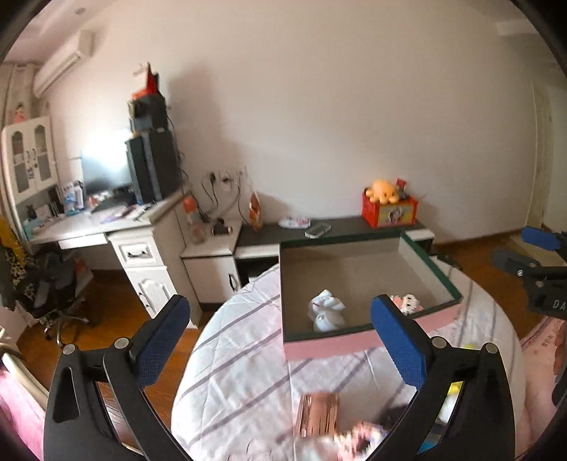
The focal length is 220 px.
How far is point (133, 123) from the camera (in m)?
0.845
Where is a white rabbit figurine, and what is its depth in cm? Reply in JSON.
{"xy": [325, 311], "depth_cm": 28.1}
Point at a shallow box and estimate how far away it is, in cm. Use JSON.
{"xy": [329, 342], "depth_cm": 24.2}
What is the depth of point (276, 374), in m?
0.241
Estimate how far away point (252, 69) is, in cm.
100.4
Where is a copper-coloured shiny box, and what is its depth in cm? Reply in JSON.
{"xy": [317, 415], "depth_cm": 15.9}
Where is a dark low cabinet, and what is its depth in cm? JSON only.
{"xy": [336, 226], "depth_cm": 128.4}
